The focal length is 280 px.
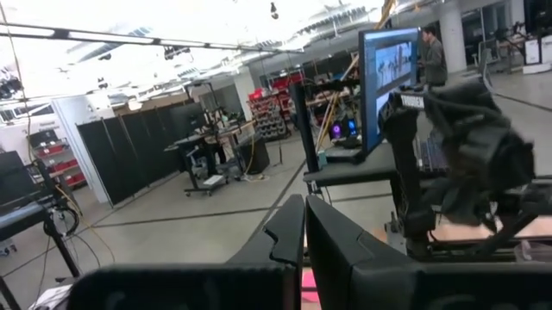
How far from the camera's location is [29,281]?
2.492 metres

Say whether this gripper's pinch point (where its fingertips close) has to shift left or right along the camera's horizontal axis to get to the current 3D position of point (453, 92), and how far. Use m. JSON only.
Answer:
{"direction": "right", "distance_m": 0.248}

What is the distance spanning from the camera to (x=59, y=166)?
4249 mm

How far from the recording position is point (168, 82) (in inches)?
188.88

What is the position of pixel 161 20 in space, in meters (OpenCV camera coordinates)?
(-1.532, -1.808, 3.635)

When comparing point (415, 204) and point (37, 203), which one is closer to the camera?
point (415, 204)

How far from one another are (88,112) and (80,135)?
46.9cm

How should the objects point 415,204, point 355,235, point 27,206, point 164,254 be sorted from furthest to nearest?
point 164,254 → point 27,206 → point 415,204 → point 355,235

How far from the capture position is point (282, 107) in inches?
205.23

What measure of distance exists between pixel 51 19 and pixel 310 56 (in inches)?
139.84

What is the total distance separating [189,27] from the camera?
402.8 centimetres

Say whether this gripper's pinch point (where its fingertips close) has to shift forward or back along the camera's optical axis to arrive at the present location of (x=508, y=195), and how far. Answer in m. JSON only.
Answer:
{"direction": "forward", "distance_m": 0.306}

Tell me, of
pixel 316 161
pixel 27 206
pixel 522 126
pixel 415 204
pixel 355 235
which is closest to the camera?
pixel 355 235

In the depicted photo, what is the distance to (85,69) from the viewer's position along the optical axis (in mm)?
4078

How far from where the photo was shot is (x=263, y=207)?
312.4 cm

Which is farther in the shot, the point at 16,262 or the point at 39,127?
the point at 39,127

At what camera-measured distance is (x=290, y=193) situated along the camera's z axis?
332.6 cm

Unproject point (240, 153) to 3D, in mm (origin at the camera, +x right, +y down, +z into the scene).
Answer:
(-587, -62, 4300)

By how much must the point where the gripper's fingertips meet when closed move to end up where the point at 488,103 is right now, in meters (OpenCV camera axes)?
(0.292, -0.097, 0.288)

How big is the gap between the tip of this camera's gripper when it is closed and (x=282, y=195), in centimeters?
322.1

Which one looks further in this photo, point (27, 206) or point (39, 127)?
point (39, 127)

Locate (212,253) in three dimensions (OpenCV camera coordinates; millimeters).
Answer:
(-579, 845, 2451)

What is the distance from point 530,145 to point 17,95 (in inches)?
193.71

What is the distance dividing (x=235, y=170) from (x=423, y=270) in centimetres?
449.8

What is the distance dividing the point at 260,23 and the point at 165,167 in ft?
9.562

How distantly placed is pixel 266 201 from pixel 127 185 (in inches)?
95.23

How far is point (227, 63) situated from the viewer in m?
5.061
